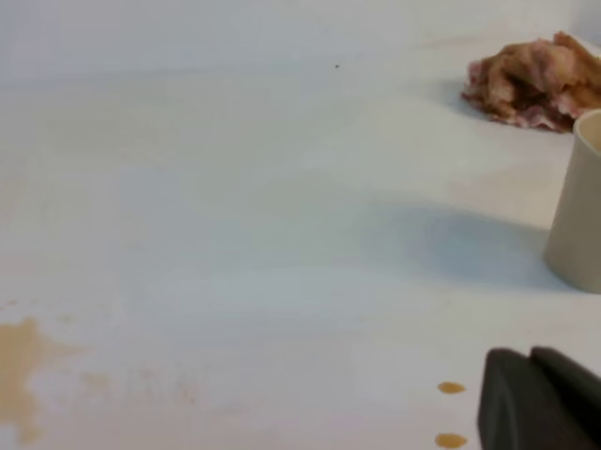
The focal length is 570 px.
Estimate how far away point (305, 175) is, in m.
0.44
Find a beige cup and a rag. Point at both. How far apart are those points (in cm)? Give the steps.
Beige cup: pixel (580, 202), depth ≈ 32.9 cm
Rag: pixel (535, 82), depth ≈ 49.6 cm
Offset in the image plane ≈ 12.3 cm
Depth offset = 49.6 − 32.9 = 16.7 cm
Distance = √(offset in the image plane² + depth offset²) = √(12.3² + 16.7²) = 20.7 cm
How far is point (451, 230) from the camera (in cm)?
39.5
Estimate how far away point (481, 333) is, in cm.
32.5
